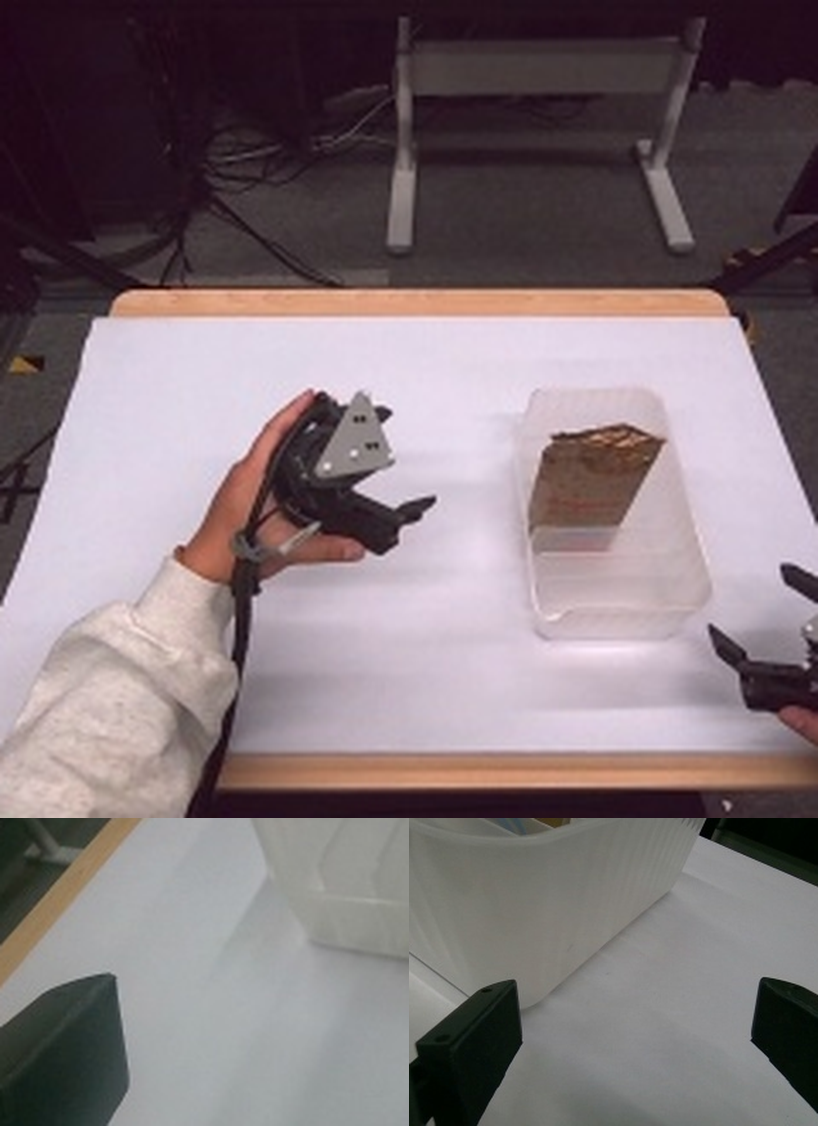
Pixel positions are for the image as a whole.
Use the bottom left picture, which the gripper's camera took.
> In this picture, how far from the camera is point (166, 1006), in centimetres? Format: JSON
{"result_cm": 31.6}
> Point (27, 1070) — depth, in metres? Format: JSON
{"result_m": 0.075}
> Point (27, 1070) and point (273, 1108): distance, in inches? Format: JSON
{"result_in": 7.2}
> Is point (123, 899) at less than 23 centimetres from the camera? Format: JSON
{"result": false}
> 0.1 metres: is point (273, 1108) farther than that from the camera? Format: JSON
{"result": true}
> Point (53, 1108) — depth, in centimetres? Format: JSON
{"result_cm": 8.1}
